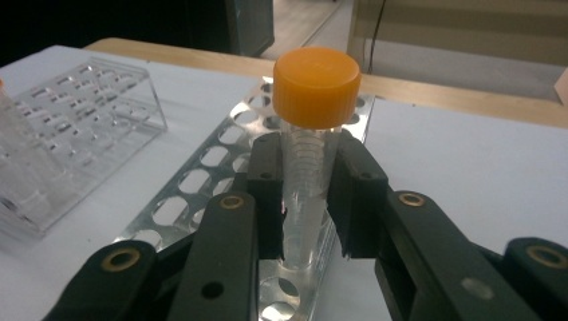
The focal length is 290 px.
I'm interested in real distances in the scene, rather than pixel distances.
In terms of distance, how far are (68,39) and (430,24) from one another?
1391mm

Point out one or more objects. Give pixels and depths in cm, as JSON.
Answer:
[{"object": "orange-capped tube", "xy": [310, 154], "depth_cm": 7.9}]

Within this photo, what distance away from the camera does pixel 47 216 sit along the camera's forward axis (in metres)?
0.229

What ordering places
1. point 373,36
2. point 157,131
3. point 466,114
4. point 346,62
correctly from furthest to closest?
point 373,36
point 466,114
point 157,131
point 346,62

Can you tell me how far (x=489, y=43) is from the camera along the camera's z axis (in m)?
1.215

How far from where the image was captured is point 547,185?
0.852 feet

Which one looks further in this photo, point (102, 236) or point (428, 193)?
point (428, 193)

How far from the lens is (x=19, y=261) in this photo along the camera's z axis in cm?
21.5

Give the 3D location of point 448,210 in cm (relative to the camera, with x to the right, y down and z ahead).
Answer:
(14.0, 4.2, 24.5)

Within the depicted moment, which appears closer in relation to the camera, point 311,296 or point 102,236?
point 311,296

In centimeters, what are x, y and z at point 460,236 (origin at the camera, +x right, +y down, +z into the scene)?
(3.8, 1.6, 6.2)

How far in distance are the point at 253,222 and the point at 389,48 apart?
2291mm

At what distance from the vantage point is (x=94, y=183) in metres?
0.263

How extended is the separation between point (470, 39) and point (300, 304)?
149.1cm

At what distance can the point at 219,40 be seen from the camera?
57.97 inches

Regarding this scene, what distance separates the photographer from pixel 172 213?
0.155 metres

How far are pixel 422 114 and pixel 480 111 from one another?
0.091 meters

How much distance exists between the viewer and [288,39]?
2329 mm
